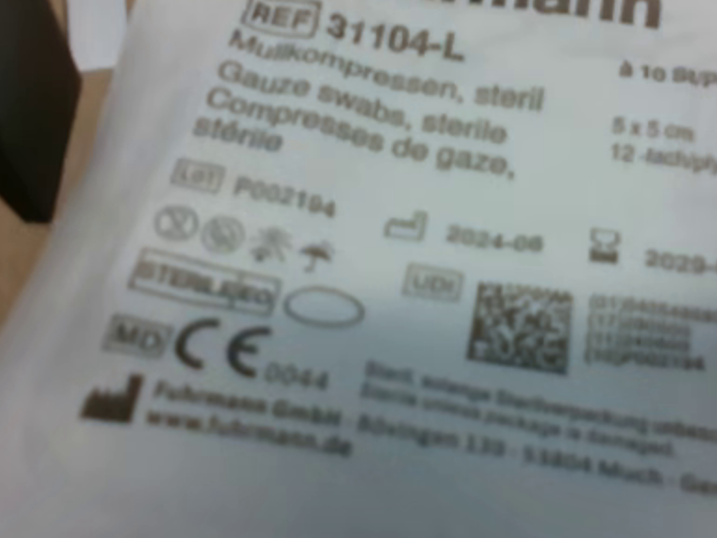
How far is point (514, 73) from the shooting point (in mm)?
111

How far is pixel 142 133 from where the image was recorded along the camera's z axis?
10.9cm

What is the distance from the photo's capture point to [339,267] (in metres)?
0.10

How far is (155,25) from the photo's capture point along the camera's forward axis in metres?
0.12

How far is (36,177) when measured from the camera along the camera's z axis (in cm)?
11.3

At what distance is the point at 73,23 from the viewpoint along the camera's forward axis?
156 mm

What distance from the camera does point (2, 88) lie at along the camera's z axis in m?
0.10

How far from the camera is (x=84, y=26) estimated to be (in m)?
0.15

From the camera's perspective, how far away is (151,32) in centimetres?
11.6
